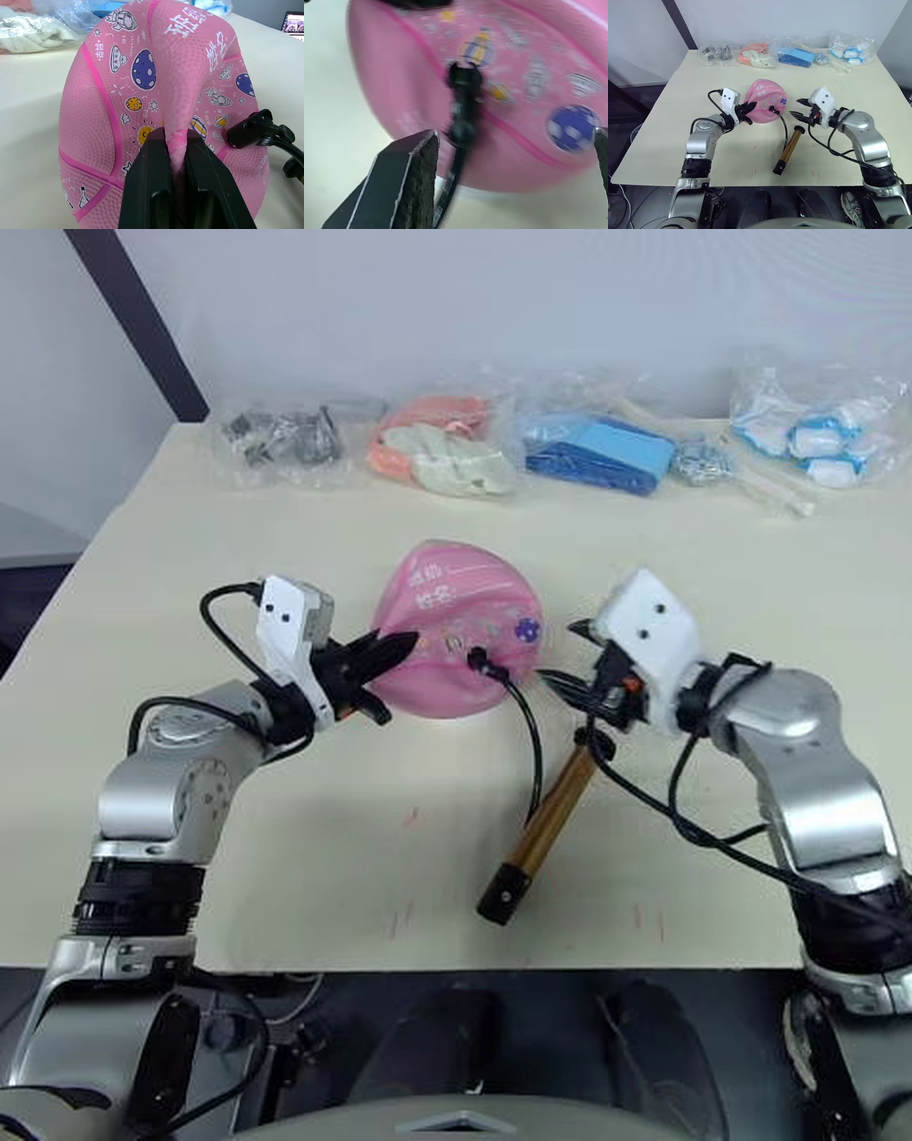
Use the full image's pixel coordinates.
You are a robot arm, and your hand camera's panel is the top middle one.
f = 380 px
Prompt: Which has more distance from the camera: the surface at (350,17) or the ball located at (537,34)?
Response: The surface at (350,17)

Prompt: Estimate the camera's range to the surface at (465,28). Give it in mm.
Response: About 195 mm

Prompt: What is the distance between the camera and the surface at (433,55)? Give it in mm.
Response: About 202 mm

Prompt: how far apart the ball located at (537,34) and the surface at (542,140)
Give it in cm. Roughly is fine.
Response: About 5 cm

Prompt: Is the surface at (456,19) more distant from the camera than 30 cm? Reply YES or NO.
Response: NO

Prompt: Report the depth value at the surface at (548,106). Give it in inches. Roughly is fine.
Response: About 7 in

